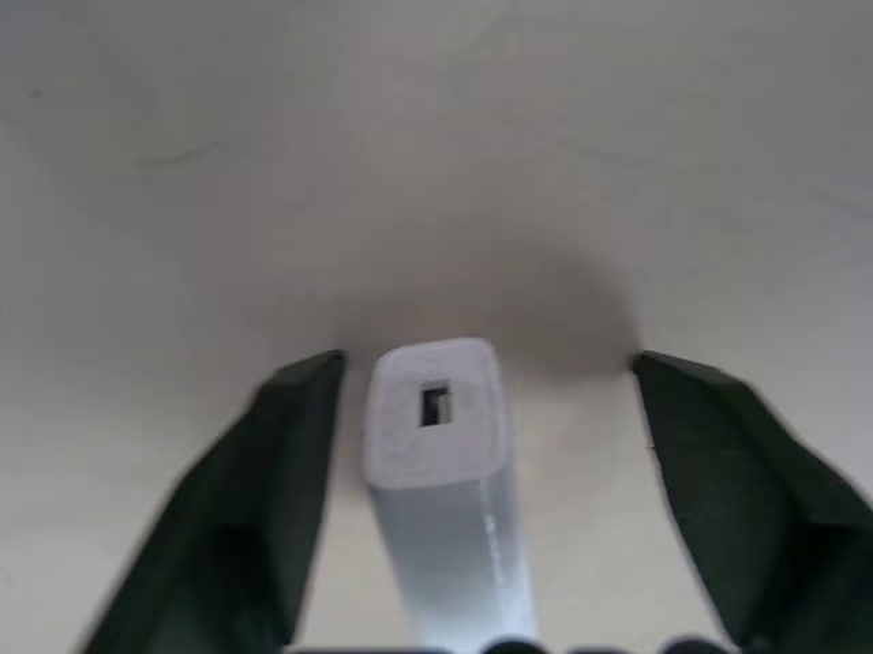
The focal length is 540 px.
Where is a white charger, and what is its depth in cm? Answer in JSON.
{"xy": [438, 432], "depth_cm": 8.4}
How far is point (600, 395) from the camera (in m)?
0.107
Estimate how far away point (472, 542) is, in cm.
8.4
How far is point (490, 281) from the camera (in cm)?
9.7
